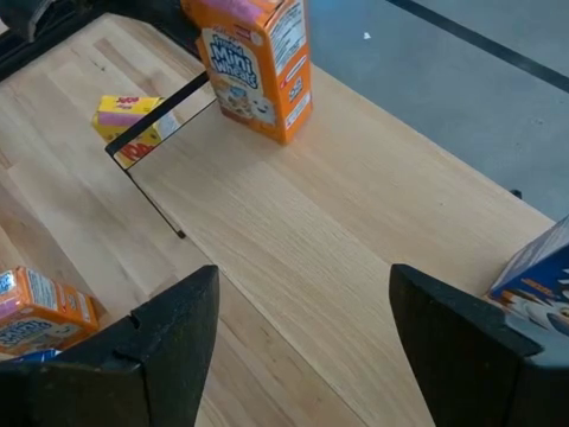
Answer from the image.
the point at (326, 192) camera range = 0.31 m
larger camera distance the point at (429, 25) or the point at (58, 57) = the point at (429, 25)
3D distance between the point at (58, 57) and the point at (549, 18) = 2.04 m
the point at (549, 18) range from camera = 1.76 m
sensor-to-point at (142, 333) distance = 0.07 m
